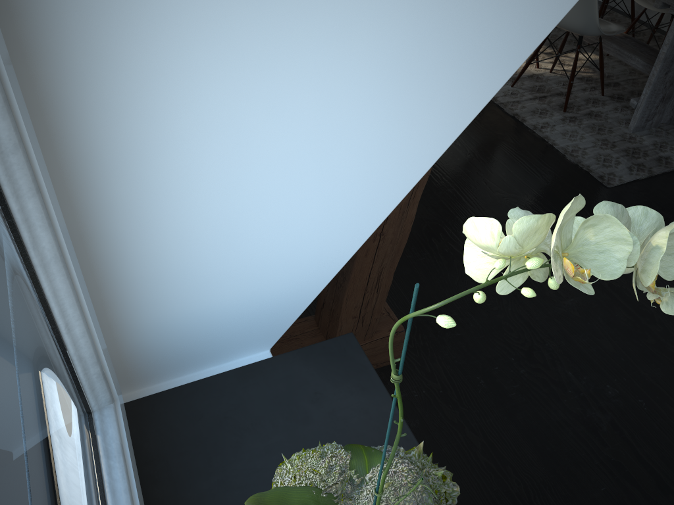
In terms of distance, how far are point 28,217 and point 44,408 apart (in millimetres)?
4596

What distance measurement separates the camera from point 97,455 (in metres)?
0.52

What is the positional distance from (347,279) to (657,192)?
195 centimetres

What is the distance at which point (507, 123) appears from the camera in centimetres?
326

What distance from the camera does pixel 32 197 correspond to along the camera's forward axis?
0.41 meters

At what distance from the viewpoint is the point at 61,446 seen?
13.8ft

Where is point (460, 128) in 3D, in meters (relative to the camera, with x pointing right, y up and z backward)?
(0.14, 0.14, -0.67)

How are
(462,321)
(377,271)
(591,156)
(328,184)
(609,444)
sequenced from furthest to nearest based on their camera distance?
(591,156), (462,321), (609,444), (377,271), (328,184)

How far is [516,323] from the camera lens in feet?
6.98

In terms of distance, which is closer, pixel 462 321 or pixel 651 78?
pixel 462 321

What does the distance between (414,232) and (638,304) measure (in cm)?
91

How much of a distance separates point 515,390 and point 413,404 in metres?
0.35

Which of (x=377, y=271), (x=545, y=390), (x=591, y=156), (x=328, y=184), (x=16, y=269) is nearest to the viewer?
(x=328, y=184)

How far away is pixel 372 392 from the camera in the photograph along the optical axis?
29.0 inches

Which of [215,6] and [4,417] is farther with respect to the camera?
[4,417]

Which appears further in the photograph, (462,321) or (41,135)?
(462,321)

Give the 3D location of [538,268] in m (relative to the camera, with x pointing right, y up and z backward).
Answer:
(0.11, -0.01, -0.31)

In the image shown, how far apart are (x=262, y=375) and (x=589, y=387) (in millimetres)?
1527

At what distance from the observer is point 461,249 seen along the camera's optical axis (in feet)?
7.96

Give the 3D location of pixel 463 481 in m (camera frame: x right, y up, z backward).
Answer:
(0.36, -0.65, -1.66)

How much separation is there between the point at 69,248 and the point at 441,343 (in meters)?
1.70

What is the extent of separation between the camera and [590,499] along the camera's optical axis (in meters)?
1.64

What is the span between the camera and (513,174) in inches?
113
